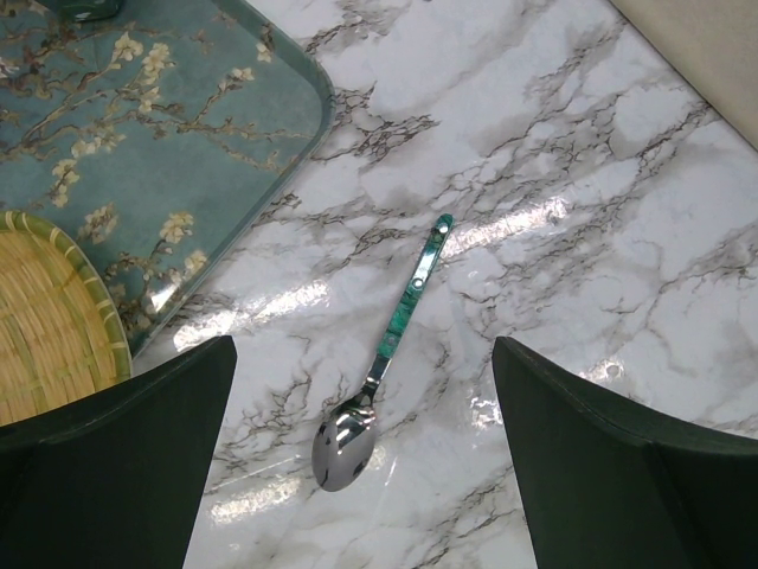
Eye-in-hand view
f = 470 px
Which way should I jog the tool to line it up with the spoon at column 346, row 438, left or right?
=> left
teleop check: sideways distance from claw to the tray at column 156, row 123?
=> left by 6.3 inches
How far away along the pointing direction is the tray at column 156, row 123 from the gripper fingertips?
=> 9.1 inches
